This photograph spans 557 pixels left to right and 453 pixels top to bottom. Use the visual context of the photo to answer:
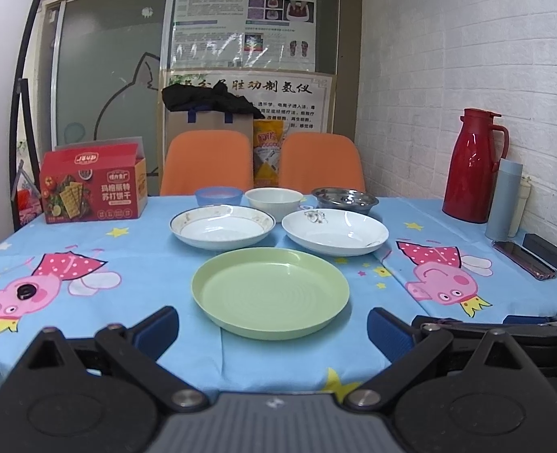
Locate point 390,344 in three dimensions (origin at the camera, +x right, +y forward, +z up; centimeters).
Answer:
(4.8, 11.5, -5.0)

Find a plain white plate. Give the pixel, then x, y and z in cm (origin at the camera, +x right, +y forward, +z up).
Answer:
(335, 232), at (10.5, 55.1, -1.0)

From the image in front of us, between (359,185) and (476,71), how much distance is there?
69.6cm

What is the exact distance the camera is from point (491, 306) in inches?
12.88

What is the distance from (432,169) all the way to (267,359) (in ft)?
3.211

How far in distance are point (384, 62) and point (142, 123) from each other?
1.316 metres

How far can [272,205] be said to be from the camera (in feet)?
1.824

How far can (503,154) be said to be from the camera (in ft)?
1.916

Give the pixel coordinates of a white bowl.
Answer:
[273, 203]

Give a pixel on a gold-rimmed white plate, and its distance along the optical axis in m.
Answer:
(222, 227), 0.542 m

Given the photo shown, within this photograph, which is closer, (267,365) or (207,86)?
(267,365)

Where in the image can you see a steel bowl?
(344, 199)

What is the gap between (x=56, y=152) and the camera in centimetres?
51.4

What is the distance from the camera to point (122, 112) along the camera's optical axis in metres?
1.467

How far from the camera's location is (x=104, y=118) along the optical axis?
1.457 m

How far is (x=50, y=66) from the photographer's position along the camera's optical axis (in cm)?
126.3

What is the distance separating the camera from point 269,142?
1.534 m

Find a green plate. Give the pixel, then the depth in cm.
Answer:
(270, 292), 35.7 cm

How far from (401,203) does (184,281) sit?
24.94 inches

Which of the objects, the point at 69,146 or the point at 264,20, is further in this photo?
the point at 264,20

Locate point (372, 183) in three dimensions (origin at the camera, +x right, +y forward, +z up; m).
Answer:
(0.477, 1.475, 0.220)

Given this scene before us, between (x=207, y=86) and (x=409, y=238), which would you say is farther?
(x=207, y=86)

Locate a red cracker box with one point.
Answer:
(92, 186)
